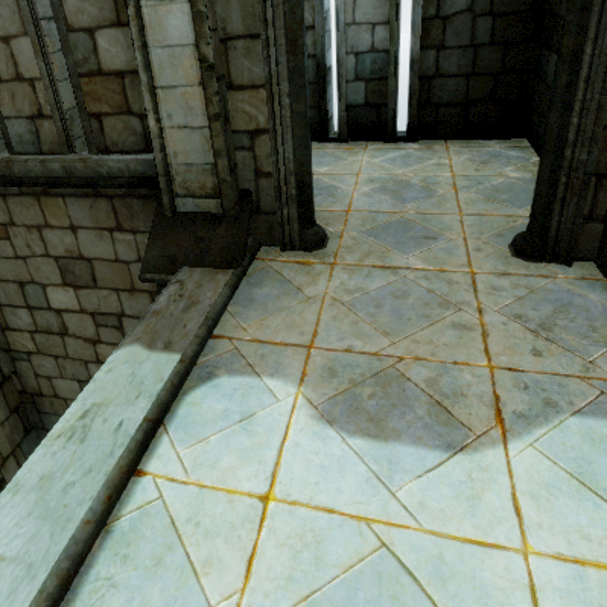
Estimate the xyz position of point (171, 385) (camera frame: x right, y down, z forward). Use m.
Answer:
(-0.78, 0.46, 2.87)

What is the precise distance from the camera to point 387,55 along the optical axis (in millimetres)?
6154

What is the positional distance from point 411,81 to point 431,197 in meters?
2.22

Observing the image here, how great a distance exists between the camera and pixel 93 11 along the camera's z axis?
363 centimetres

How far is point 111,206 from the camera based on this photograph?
4657 mm

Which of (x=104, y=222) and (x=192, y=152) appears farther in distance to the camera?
(x=104, y=222)

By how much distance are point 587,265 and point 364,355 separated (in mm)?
2010

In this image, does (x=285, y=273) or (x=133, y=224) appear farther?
(x=133, y=224)

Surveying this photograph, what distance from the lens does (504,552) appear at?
7.09 ft

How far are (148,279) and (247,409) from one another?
69.3 inches

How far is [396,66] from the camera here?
623 centimetres

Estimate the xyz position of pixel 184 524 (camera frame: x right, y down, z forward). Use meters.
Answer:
(-0.54, 0.96, 2.28)

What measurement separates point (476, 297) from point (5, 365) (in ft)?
19.8

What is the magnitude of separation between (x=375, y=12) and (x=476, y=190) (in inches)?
109

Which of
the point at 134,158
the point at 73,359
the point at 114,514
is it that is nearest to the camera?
the point at 114,514

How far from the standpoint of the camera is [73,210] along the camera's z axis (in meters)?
4.78

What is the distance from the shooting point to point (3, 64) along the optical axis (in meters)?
4.04

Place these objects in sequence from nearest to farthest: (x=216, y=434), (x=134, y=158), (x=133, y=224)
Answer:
(x=216, y=434)
(x=134, y=158)
(x=133, y=224)

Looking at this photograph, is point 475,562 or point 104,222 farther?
point 104,222

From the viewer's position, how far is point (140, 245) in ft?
16.0

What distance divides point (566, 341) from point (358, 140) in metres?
4.60

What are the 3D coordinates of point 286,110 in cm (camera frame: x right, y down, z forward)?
(-13, -149, 357)

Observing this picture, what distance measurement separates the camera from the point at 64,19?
3.71 m
